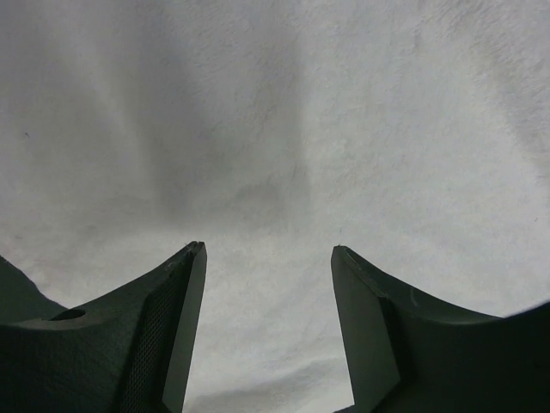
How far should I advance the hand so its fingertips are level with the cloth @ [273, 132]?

~5.0 cm

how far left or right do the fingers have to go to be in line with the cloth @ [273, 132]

right by 0.3 cm

